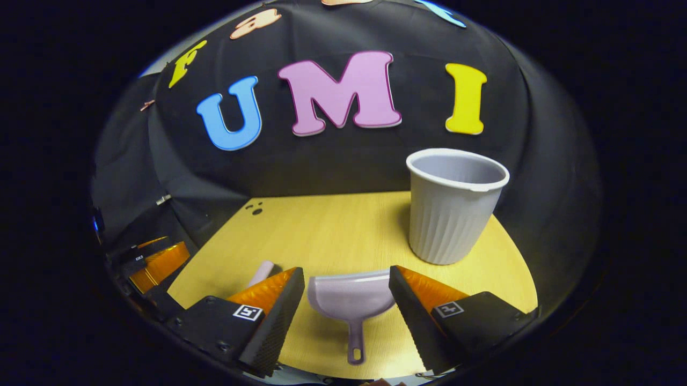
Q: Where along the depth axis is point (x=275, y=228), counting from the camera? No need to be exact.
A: 563 millimetres
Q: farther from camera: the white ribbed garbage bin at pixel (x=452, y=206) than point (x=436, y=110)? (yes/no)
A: no
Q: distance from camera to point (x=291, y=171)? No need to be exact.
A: 627 millimetres
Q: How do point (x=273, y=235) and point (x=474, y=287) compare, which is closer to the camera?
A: point (x=474, y=287)
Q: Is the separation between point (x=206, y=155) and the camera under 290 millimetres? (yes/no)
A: no
